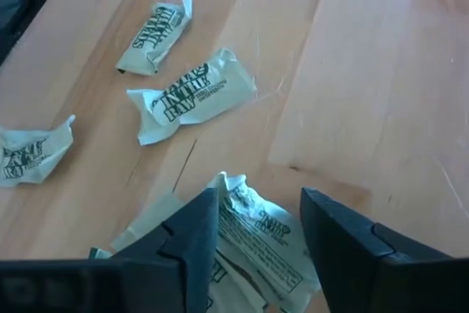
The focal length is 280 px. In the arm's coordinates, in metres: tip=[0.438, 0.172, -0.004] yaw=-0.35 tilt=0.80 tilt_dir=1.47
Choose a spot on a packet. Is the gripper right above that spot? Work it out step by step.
Packet: pixel (254, 234)
Going straight down, the gripper lands at: (266, 202)
Offset right in the image ≈ -0.004 m
Offset up in the image ≈ -0.012 m
Image right, in the arm's axes = (cos(yaw), sin(yaw)) = (cos(-0.35), sin(-0.35)) = (0.939, -0.343)
Image up, in the arm's axes = (-sin(yaw), cos(yaw)) = (0.343, 0.939)
Move = offset right × image right + offset up × image up = -0.004 × (0.939, -0.343) + (-0.012) × (0.343, 0.939) = (-0.008, -0.010) m
Goal = tip + move = (0.438, 0.172) + (-0.008, -0.010) = (0.430, 0.162) m
Length of the move = √((-0.008)² + (-0.010)²) = 0.013 m
Lined up (within 0.02 m)? 0.013 < 0.02, so yes
